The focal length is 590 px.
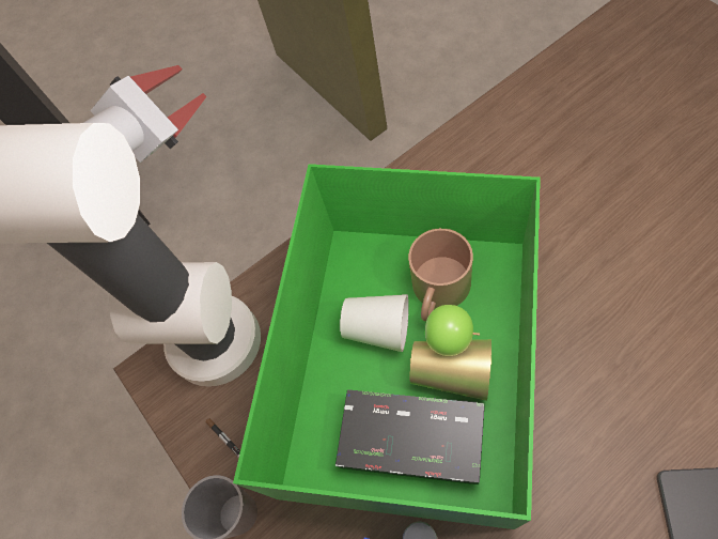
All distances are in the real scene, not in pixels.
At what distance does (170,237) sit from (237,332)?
118.9 centimetres

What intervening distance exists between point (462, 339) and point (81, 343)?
1458mm

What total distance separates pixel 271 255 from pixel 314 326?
0.471ft

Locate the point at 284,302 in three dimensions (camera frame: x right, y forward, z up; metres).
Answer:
(-0.089, 0.720, -0.039)

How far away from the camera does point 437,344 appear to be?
2.310ft

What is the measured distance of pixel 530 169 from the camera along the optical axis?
93.3 cm

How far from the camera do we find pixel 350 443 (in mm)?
742

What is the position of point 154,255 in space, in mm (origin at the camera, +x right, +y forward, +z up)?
(-208, 622, 15)

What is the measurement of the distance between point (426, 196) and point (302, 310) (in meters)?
0.228

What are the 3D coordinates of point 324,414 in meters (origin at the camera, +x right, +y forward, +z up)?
(-0.046, 0.803, -0.195)

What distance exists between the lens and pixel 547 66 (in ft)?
3.356

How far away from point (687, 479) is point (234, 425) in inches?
22.97

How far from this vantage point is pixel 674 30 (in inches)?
40.20

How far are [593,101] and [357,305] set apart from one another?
55.3 centimetres

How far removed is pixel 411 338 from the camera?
83.2 cm

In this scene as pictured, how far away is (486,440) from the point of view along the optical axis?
75.6 centimetres

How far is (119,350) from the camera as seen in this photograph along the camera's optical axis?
5.843 ft

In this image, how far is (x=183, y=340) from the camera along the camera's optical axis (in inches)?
28.30
